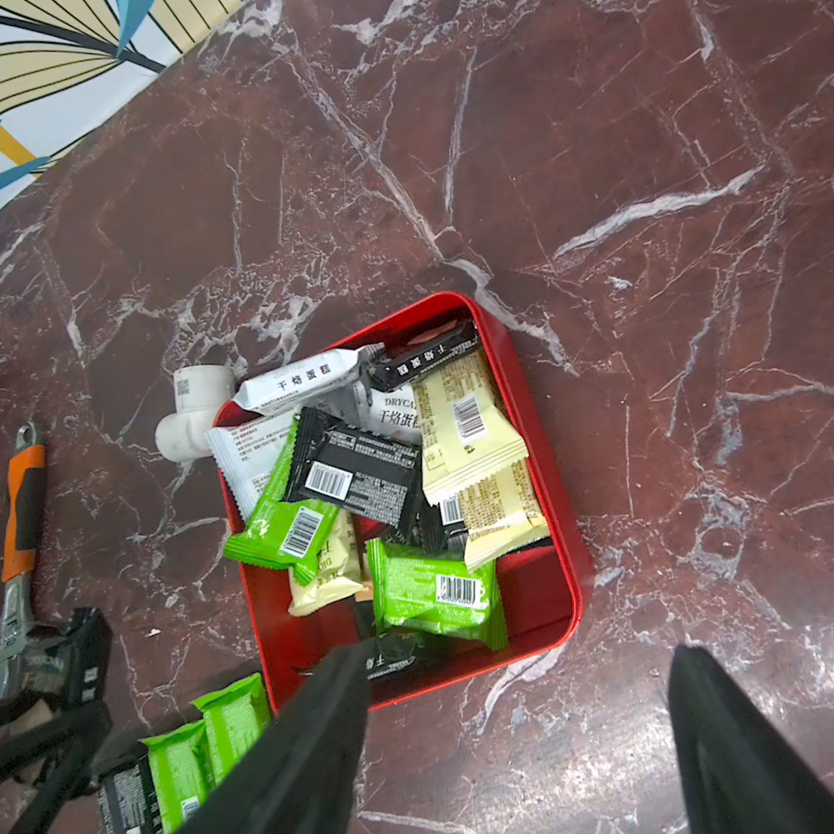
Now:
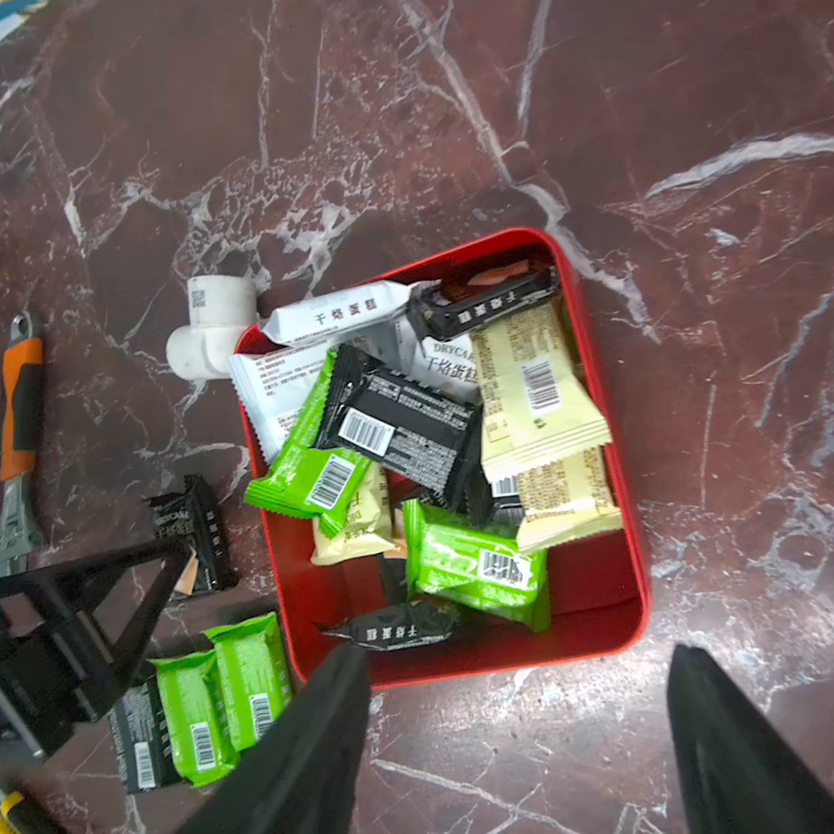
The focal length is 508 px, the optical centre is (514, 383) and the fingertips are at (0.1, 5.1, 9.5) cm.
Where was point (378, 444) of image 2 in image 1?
[339, 490]
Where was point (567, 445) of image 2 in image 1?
[493, 463]
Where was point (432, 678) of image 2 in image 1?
[405, 708]
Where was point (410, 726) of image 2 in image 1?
[392, 770]
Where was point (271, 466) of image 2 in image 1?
[247, 522]
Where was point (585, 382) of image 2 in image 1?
[507, 412]
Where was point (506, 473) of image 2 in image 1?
[444, 496]
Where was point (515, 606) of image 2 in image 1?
[472, 626]
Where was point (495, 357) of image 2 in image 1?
[431, 400]
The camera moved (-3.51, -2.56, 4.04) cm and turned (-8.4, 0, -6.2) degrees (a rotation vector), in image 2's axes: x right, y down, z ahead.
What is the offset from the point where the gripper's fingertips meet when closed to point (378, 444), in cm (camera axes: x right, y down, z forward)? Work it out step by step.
Match in image 1: (339, 490)
Lens distortion: small, but non-square pixels can throw off triangulation
Depth ≈ 25.4 cm
Right of the camera = (x - centre x) * depth / focal length = (378 - 514) * 25.4 / 508 = -6.8 cm
Down from the camera = (y - centre y) * depth / focal length = (444 - 383) * 25.4 / 508 = 3.0 cm
Offset = (right, down, depth) - fingertips = (-6.8, 3.0, 25.4) - (0.1, 5.1, 9.5) = (-6.9, -2.1, 15.9) cm
If I closed now, would that point be between the fingertips? no
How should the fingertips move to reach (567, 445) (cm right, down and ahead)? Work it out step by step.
Match in image 1: (493, 463)
Lens distortion: small
Corrected for the turn = (493, 463) rotated by (8.4, 0, 6.2) degrees = (489, 385)
Parallax in x = 489 - 567 = -78 px
Pixels from centre = 489 - 514 = -25 px
Depth = (focal length * move right - pixels from centre * move ahead) / parallax = (508 * (-3.51) - (-25) * 4.04) / (-78) = (-1783.08 - (-101)) / (-78) = -1682.08 / (-78) = 21.6 cm
Right of the camera = (x - centre x) * depth / focal length = (567 - 514) * 21.6 / 508 = 2.3 cm
Down from the camera = (y - centre y) * depth / focal length = (445 - 383) * 21.6 / 508 = 2.6 cm
Offset = (right, down, depth) - fingertips = (2.3, 2.6, 21.6) - (0.1, 5.1, 9.5) = (2.2, -2.5, 12.1) cm
If I closed now, would that point be between the fingertips? no
